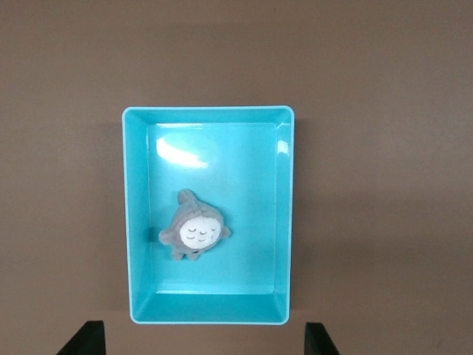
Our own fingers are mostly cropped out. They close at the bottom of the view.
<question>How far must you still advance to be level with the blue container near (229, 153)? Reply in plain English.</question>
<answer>42.9 cm.</answer>
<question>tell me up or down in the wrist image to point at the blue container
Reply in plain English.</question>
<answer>In the picture, up.</answer>
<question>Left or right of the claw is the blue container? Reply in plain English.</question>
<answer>Right, as far as I can tell.</answer>
